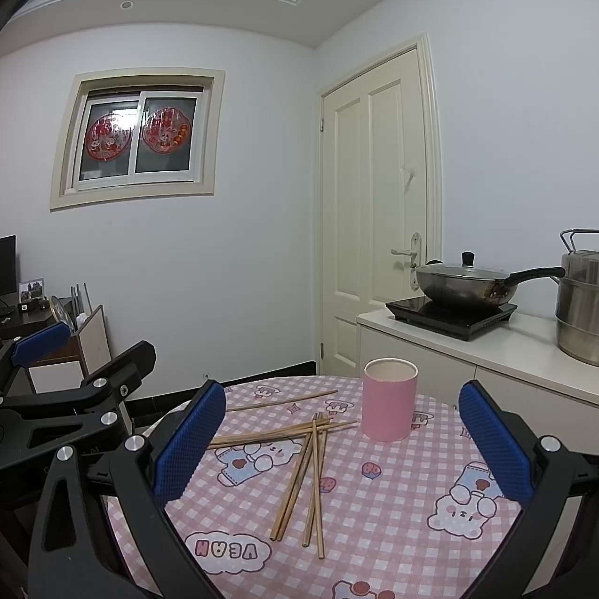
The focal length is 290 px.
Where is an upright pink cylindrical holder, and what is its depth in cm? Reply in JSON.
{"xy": [389, 399], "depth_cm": 38.5}
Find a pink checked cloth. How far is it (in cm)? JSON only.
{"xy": [389, 525], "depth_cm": 24.5}
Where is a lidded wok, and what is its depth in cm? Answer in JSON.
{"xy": [465, 285], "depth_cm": 68.9}
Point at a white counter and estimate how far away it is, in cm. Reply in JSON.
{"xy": [554, 365], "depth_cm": 47.3}
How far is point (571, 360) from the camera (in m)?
0.482
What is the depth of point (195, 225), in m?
1.478
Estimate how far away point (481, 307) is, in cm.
71.2
